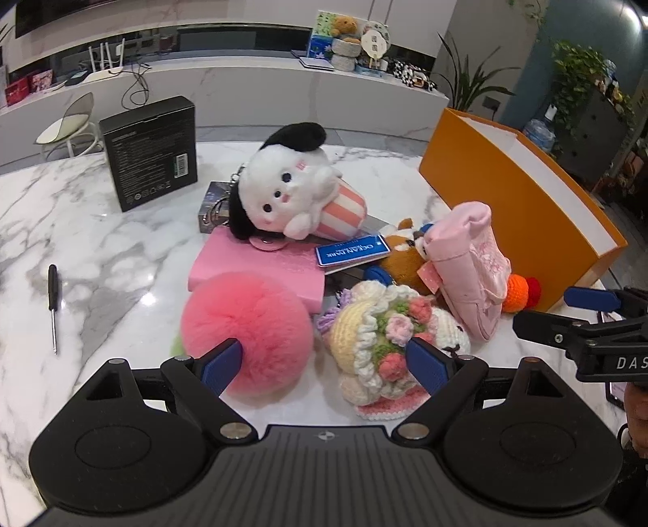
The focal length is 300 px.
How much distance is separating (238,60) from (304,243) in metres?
1.351

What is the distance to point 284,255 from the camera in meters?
0.252

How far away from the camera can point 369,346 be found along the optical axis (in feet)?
0.524

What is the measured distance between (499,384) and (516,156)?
1.792 ft

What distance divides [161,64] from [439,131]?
1361 millimetres

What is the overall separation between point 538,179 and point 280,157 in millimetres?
472

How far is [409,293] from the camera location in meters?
0.179

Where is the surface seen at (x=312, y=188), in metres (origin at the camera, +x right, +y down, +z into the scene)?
(-0.009, -0.063, 0.226)

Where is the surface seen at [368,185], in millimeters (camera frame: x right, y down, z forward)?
(59, -115, 395)

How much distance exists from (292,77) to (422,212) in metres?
1.149

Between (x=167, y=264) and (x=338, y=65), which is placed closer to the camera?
(x=167, y=264)

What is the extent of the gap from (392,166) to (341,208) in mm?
247

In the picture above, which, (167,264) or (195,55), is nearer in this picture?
(167,264)

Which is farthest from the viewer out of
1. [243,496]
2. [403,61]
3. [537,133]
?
[537,133]

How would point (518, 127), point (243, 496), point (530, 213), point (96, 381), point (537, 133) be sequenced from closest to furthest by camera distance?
point (243, 496)
point (96, 381)
point (530, 213)
point (537, 133)
point (518, 127)

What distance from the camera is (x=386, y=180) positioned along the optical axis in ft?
1.355

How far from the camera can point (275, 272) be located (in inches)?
9.23

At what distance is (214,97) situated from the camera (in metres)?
1.137

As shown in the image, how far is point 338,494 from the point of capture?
0.046m

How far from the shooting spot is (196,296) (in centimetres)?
16.7

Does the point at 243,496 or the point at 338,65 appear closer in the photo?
the point at 243,496

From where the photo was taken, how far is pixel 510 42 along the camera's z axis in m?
1.299

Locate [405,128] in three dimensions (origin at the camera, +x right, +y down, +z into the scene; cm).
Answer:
(44.9, -78.7, 151.0)
